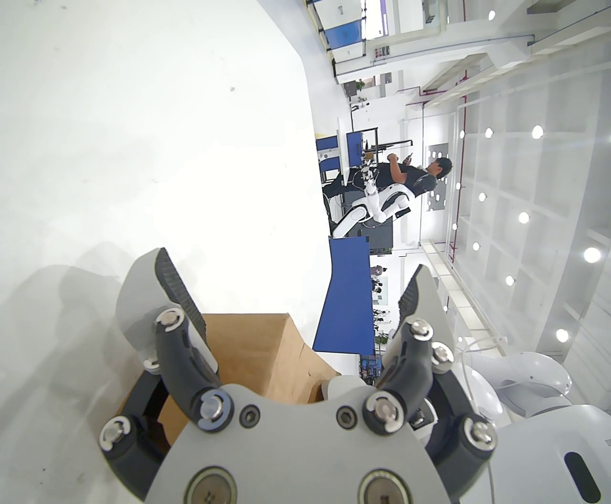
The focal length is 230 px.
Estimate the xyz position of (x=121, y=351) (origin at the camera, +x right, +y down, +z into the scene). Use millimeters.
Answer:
(-94, 50, 117)

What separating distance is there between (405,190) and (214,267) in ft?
8.223

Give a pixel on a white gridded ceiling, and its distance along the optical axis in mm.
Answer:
(524,237), 4353 mm

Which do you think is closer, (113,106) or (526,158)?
(113,106)

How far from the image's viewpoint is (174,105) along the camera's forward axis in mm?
161

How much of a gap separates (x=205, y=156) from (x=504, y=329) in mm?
7149

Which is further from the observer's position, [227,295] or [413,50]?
[413,50]

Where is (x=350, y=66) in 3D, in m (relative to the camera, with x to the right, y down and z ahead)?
(1.157, -4.194, 4.795)

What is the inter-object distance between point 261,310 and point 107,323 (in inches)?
6.90

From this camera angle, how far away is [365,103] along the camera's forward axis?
5.887m

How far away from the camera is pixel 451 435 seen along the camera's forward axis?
64mm

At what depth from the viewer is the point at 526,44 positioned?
10.575ft

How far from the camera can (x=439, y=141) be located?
588.6 cm

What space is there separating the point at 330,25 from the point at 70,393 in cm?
593.3

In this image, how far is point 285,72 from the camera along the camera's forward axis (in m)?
0.412

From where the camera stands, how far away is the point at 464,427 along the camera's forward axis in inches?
2.45

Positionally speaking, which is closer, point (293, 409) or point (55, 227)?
point (293, 409)

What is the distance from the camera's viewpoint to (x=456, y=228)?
6288 millimetres
